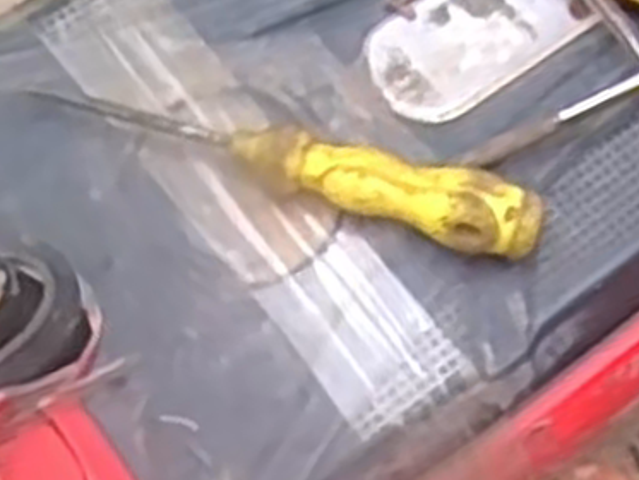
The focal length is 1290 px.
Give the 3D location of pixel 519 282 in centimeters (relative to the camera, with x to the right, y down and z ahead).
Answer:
(7.6, 1.6, 48.6)

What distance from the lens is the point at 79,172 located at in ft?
1.685

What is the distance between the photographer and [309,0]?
0.540 meters

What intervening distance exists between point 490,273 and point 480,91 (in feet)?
0.261

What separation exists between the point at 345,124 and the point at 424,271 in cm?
6.9

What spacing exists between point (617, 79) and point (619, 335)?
0.104 m

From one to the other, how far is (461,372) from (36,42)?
22.0cm

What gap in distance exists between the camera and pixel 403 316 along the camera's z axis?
483mm

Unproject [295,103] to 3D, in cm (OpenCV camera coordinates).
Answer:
(-0.9, -5.4, 51.7)

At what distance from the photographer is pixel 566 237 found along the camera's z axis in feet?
1.613

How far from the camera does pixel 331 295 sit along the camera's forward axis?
486 mm

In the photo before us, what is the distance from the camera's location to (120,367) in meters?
0.481

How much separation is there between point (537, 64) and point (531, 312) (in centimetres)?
10.8

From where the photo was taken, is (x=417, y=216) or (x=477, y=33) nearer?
(x=417, y=216)

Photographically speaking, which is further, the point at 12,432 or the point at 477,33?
the point at 477,33

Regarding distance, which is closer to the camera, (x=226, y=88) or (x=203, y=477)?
(x=203, y=477)

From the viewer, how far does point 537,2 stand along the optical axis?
1.763ft

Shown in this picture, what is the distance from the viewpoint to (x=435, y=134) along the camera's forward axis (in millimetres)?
513

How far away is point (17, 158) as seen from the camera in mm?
517

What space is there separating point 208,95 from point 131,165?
0.042 meters

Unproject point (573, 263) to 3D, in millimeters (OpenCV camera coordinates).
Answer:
(97, 9, 487)
